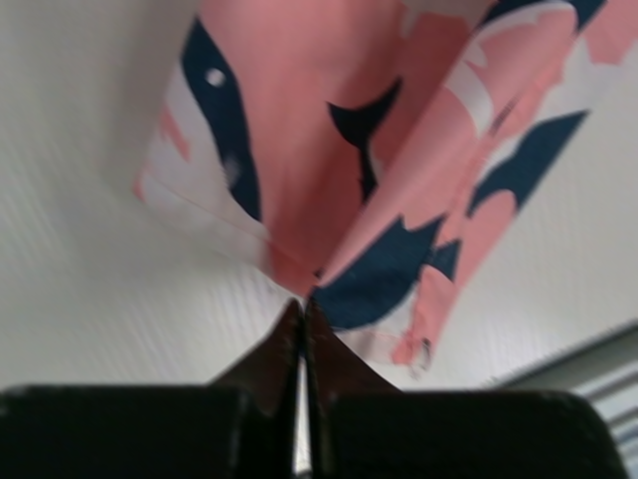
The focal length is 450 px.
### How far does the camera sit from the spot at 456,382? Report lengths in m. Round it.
about 0.25 m

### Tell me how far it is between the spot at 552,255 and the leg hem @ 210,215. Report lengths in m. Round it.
about 0.19 m

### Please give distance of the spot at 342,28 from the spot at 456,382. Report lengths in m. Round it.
about 0.19 m

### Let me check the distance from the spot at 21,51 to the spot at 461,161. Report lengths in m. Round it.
about 0.16 m

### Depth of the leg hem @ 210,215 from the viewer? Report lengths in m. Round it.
about 0.17 m

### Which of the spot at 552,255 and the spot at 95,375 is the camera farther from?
the spot at 552,255

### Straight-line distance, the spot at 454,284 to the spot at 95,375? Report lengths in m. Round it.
about 0.17 m

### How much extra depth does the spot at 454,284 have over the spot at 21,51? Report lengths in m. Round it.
about 0.07 m

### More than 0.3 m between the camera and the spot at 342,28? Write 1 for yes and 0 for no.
0

